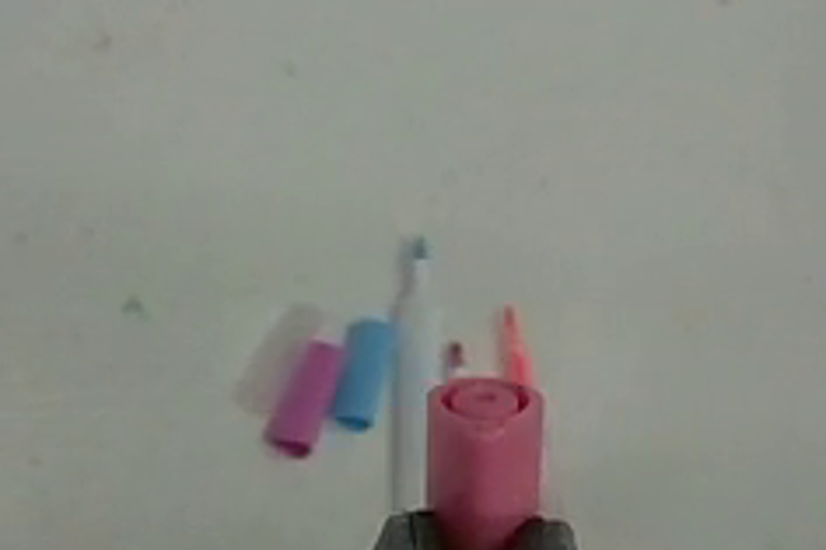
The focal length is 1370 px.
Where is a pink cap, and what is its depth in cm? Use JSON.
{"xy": [299, 415], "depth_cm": 36.0}
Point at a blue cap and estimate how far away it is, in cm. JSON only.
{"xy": [369, 345], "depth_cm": 38.5}
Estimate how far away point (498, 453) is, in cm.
13.7
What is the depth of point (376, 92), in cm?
41.2
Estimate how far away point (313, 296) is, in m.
0.379
